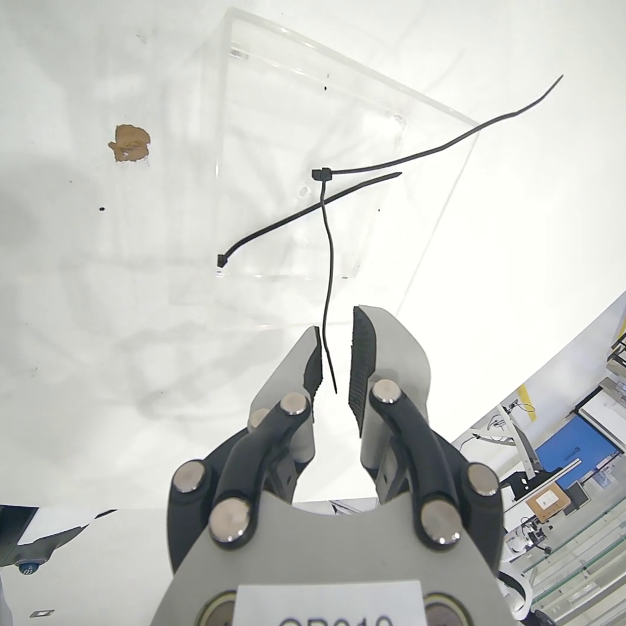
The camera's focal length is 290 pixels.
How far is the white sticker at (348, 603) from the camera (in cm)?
4.8
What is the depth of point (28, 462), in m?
0.158
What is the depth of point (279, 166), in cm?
13.1
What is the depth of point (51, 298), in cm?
12.0
